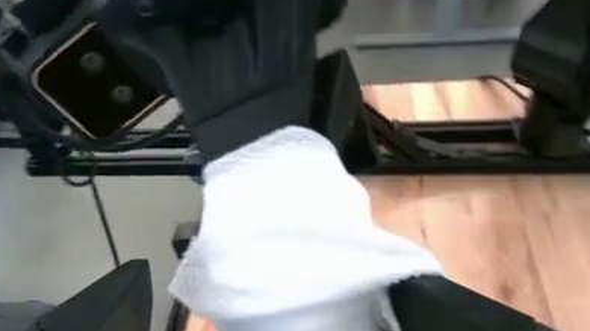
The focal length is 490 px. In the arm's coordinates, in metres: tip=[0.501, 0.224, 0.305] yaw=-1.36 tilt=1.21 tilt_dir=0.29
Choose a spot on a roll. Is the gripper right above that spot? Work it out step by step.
Roll: pixel (288, 251)
Going straight down, the gripper lands at: (273, 285)
Offset right in the image ≈ 0.005 m
Offset up in the image ≈ -0.006 m, ignoring height (the point only appears above the landing spot because of the viewpoint)
Image right, in the arm's axes = (cos(yaw), sin(yaw)) = (cos(-1.36), sin(-1.36)) = (0.209, -0.978)
Image up, in the arm's axes = (-sin(yaw), cos(yaw)) = (0.978, 0.209)
Move = offset right * image right + offset up * image up = 0.005 * (0.209, -0.978) + (-0.006) * (0.978, 0.209) = (-0.005, -0.006) m
Goal = tip + move = (0.501, 0.224) + (-0.005, -0.006) = (0.496, 0.218) m
Length of the move = sqrt((-0.005)^2 + (-0.006)^2) = 0.008 m
Lined up (within 0.02 m)? 0.008 < 0.02, so yes
